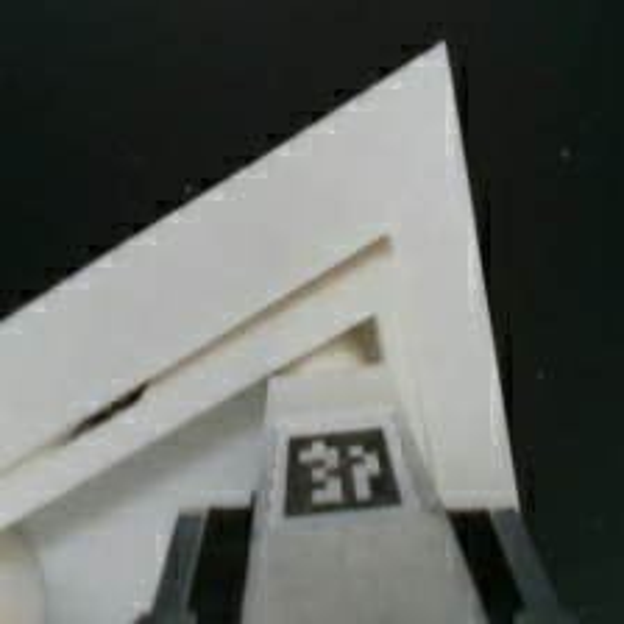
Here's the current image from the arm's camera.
Question: Now find how far point [252, 98] is from point [558, 369]. Use centimeters. A rough figure will do.
Answer: It comes to 11 cm.

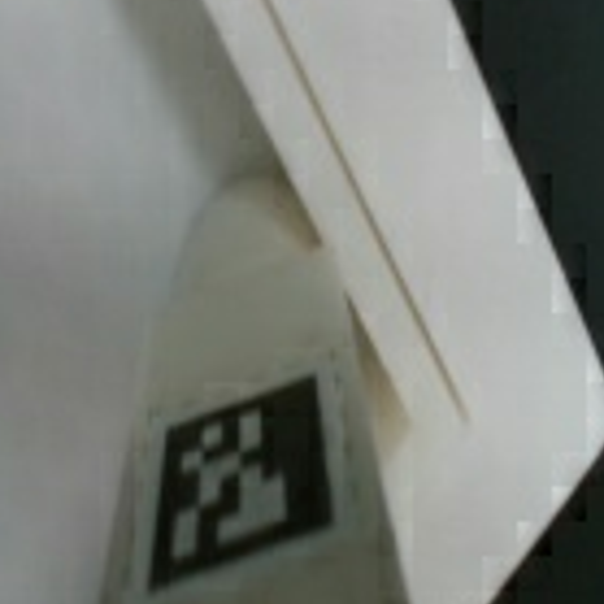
Question: Now find how far point [549, 358] is from point [367, 219]. Use centimeters. A rough figure will do.
Answer: It comes to 4 cm.

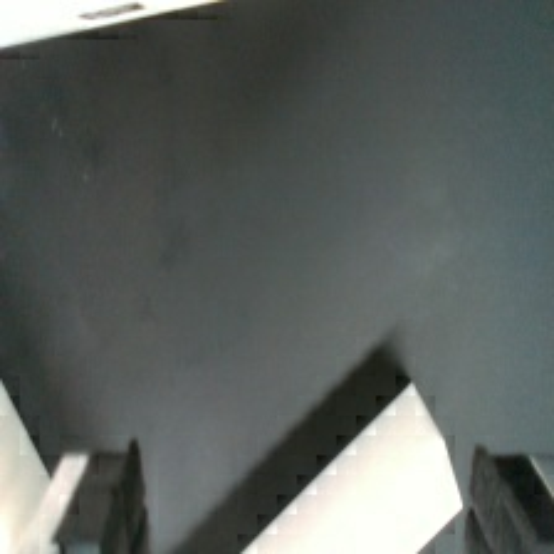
Question: Now find how far point [137, 243] is from point [490, 263]. Use centimeters. A rough figure will do.
Answer: It comes to 16 cm.

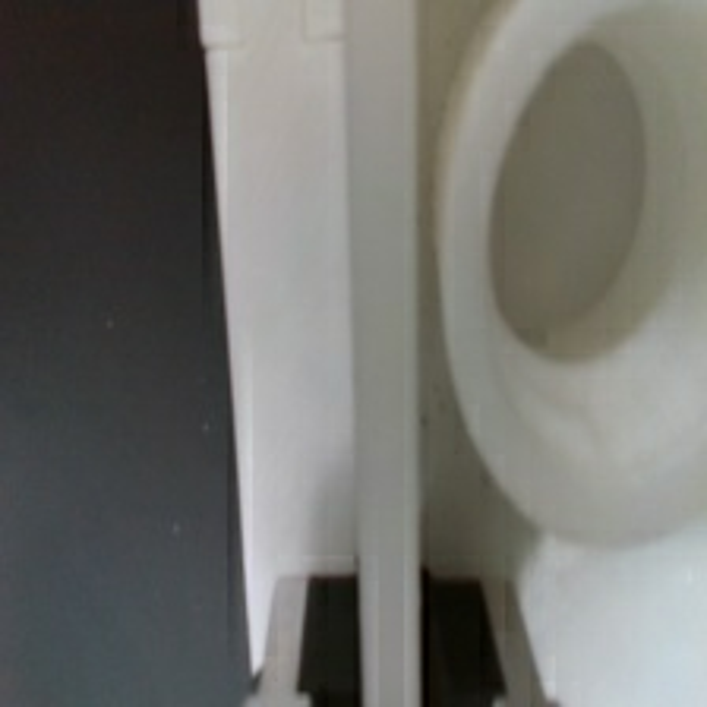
Question: Now find how far point [651, 64] is from point [238, 651]. Use centimeters. A rough figure will do.
Answer: It comes to 11 cm.

